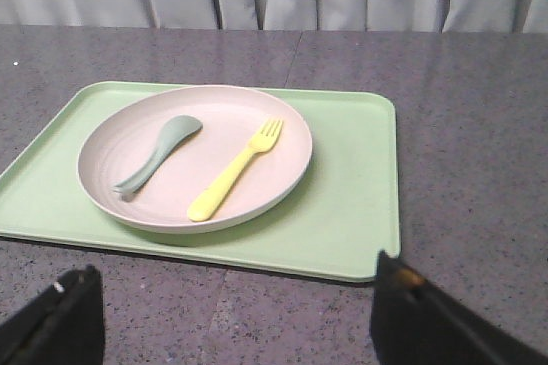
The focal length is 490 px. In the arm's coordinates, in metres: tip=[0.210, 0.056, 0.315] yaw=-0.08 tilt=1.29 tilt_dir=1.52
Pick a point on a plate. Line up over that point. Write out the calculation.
Plate: at (231, 112)
Spot straight below the gripper: below the image
Error right in the image ≈ -0.019 m
Error up in the image ≈ 0.403 m
Image right, in the arm's axes = (cos(yaw), sin(yaw)) = (cos(-0.08), sin(-0.08)) = (0.997, -0.080)
Image up, in the arm's axes = (-sin(yaw), cos(yaw)) = (0.080, 0.997)
Move = error right × image right + error up × image up = -0.019 × (0.997, -0.080) + 0.403 × (0.080, 0.997) = (0.013, 0.403) m
New position = tip + move = (0.210, 0.056) + (0.013, 0.403) = (0.223, 0.459) m
Distance to move = √(0.013² + 0.403²) = 0.403 m
Already lined up (within 0.02 m)? 0.403 ≥ 0.02, so no
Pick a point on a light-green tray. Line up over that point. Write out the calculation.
Light-green tray: at (329, 230)
Spot straight below the gripper: below the image
Error right in the image ≈ 0.059 m
Error up in the image ≈ 0.223 m
Image right, in the arm's axes = (cos(yaw), sin(yaw)) = (cos(-0.08), sin(-0.08)) = (0.997, -0.080)
Image up, in the arm's axes = (-sin(yaw), cos(yaw)) = (0.080, 0.997)
Move = error right × image right + error up × image up = 0.059 × (0.997, -0.080) + 0.223 × (0.080, 0.997) = (0.077, 0.218) m
New position = tip + move = (0.210, 0.056) + (0.077, 0.218) = (0.287, 0.274) m
Distance to move = √(0.077² + 0.218²) = 0.231 m
Already lined up (within 0.02 m)? 0.231 ≥ 0.02, so no
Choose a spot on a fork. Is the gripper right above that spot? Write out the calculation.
Fork: at (262, 142)
Spot straight below the gripper: below the image
Error right in the image ≈ 0.012 m
Error up in the image ≈ 0.344 m
Image right, in the arm's axes = (cos(yaw), sin(yaw)) = (cos(-0.08), sin(-0.08)) = (0.997, -0.080)
Image up, in the arm's axes = (-sin(yaw), cos(yaw)) = (0.080, 0.997)
Move = error right × image right + error up × image up = 0.012 × (0.997, -0.080) + 0.344 × (0.080, 0.997) = (0.039, 0.342) m
New position = tip + move = (0.210, 0.056) + (0.039, 0.342) = (0.249, 0.398) m
Distance to move = √(0.039² + 0.342²) = 0.344 m
Lined up (within 0.02 m)? 0.344 ≥ 0.02, so no
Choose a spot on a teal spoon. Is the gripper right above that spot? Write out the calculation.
Teal spoon: at (180, 127)
Spot straight below the gripper: below the image
Error right in the image ≈ -0.073 m
Error up in the image ≈ 0.368 m
Image right, in the arm's axes = (cos(yaw), sin(yaw)) = (cos(-0.08), sin(-0.08)) = (0.997, -0.080)
Image up, in the arm's axes = (-sin(yaw), cos(yaw)) = (0.080, 0.997)
Move = error right × image right + error up × image up = -0.073 × (0.997, -0.080) + 0.368 × (0.080, 0.997) = (-0.043, 0.373) m
New position = tip + move = (0.210, 0.056) + (-0.043, 0.373) = (0.167, 0.429) m
Distance to move = √((-0.043)² + 0.373²) = 0.375 m
Lined up (within 0.02 m)? 0.375 ≥ 0.02, so no
